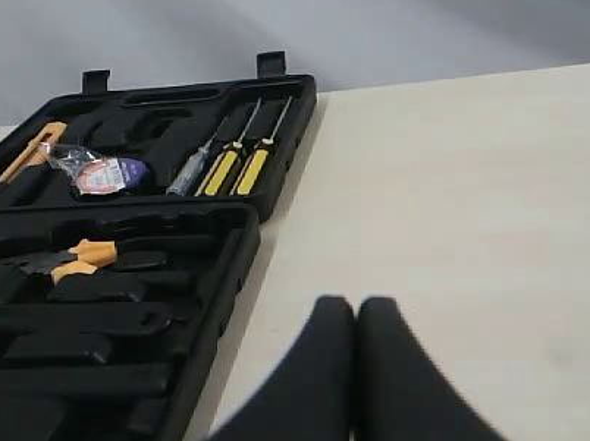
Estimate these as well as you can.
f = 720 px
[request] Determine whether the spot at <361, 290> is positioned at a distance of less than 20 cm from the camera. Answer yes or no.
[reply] No.
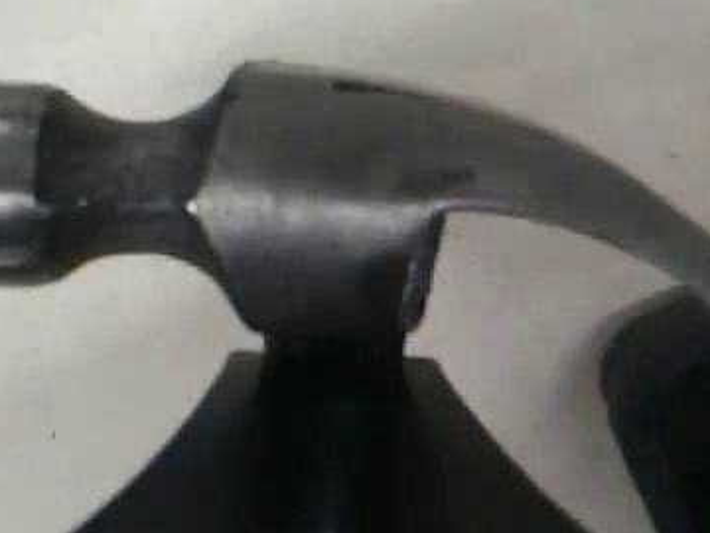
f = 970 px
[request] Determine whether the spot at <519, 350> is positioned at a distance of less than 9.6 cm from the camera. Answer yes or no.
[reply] No.
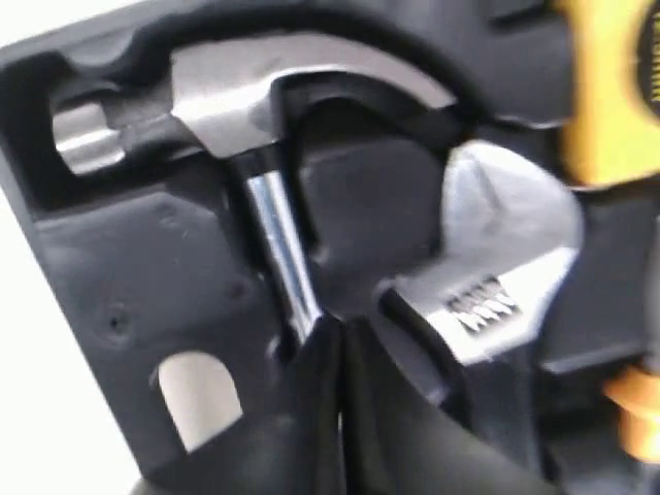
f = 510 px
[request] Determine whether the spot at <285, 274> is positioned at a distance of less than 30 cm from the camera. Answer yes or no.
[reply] Yes.
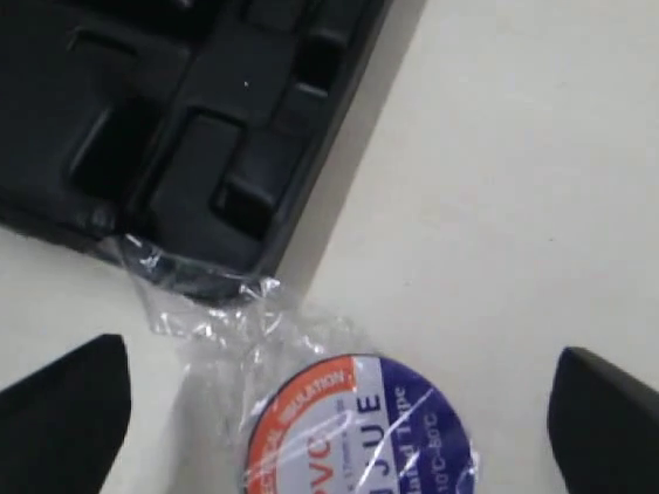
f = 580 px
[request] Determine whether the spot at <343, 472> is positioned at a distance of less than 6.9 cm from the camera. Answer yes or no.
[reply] No.
